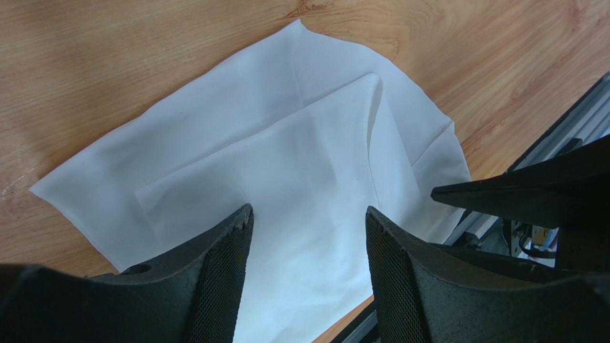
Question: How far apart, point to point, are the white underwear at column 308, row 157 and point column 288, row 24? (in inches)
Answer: about 2.6 inches

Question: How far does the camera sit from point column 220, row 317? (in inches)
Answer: about 3.9 inches

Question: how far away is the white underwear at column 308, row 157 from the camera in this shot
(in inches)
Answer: about 6.6 inches

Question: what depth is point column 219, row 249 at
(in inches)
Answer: about 3.8 inches

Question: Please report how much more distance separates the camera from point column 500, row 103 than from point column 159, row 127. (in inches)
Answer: about 6.3 inches

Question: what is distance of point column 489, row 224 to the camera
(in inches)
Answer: about 12.7 inches

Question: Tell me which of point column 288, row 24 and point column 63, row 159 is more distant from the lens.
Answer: point column 288, row 24

